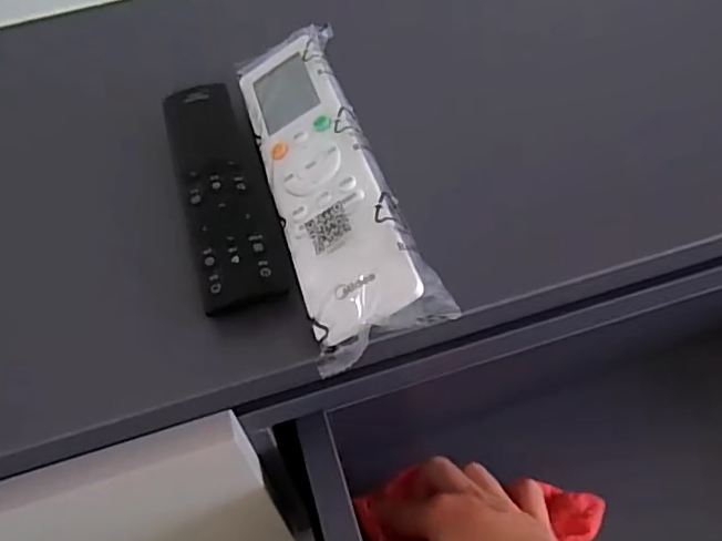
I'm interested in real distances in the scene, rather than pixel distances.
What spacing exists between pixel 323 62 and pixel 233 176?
0.086 m

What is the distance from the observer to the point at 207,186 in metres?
0.315

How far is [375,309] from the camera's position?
25.3cm

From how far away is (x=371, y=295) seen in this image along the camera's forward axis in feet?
0.830

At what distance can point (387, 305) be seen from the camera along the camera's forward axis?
0.254m

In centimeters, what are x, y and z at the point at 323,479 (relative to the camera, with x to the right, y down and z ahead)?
(-2.0, 11.2, 34.1)

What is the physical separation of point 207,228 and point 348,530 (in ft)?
0.550

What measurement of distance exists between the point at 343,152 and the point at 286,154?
0.037 m

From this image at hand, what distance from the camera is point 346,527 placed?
326 mm

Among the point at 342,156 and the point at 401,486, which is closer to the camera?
the point at 342,156

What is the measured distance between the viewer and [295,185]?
1.007 feet

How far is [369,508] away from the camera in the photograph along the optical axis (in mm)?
384

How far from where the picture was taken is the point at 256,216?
0.995 feet

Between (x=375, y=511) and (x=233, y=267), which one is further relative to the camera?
(x=375, y=511)

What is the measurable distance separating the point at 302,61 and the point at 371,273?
15.0 centimetres

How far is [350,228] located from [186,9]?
2.038 ft

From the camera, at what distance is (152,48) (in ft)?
2.503

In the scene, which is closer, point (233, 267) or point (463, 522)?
point (233, 267)

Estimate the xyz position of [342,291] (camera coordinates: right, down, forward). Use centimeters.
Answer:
(-0.8, 0.9, 26.4)

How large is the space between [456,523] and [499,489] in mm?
58

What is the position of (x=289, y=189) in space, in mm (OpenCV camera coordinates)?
(-35, -39, 308)

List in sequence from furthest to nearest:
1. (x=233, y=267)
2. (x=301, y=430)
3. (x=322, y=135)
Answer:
(x=301, y=430) → (x=322, y=135) → (x=233, y=267)

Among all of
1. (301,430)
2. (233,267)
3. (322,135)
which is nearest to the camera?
(233,267)
